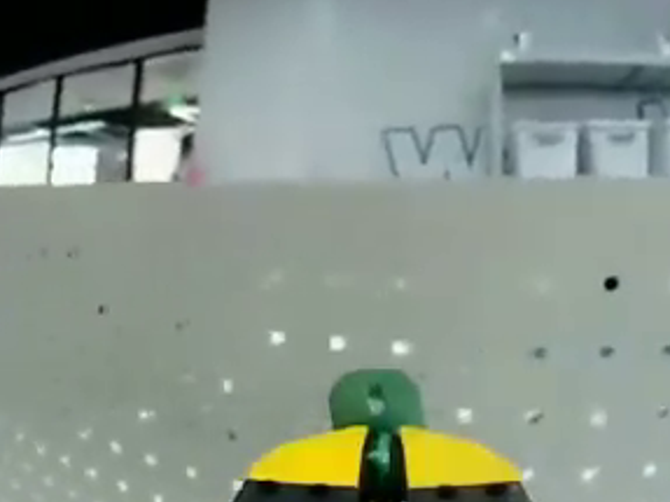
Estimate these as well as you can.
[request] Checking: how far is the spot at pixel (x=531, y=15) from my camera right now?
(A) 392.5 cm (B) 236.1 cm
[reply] (B)
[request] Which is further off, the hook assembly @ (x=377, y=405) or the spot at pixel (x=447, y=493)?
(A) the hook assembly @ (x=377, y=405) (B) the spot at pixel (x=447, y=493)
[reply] (A)
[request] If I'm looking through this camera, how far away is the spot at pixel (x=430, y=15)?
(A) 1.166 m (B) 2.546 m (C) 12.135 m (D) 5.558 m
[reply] (B)
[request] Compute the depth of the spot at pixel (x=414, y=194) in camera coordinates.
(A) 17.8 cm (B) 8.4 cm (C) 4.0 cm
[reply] (A)
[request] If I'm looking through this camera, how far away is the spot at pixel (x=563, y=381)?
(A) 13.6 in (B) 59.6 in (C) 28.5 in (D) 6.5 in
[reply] (D)
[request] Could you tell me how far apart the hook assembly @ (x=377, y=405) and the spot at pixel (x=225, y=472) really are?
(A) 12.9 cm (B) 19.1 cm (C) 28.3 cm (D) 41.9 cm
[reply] (A)
